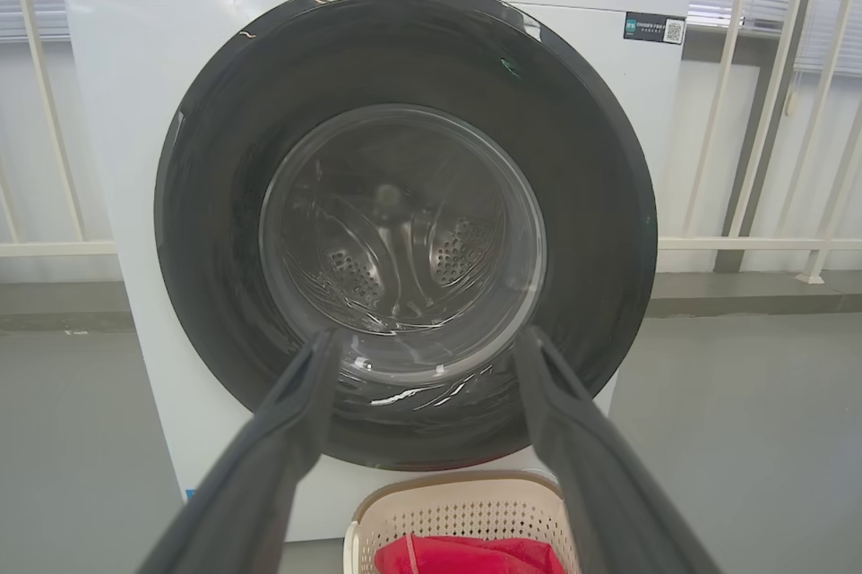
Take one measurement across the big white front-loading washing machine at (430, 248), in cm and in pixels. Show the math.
Real span ≈ 55.9 cm
Opposite edges: (117, 248), (655, 248)
Span in the image = 655 - 117 = 538 px
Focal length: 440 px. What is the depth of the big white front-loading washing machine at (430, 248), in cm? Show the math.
Depth = focal length × real span / span in the image = 440 × 55.9 / 538 = 45.7 cm
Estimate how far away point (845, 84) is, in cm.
140.4
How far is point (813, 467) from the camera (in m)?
0.844
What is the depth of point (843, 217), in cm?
157.8
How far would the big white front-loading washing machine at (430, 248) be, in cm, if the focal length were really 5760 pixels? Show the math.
Depth = focal length × real span / span in the image = 5760 × 55.9 / 538 = 598.5 cm
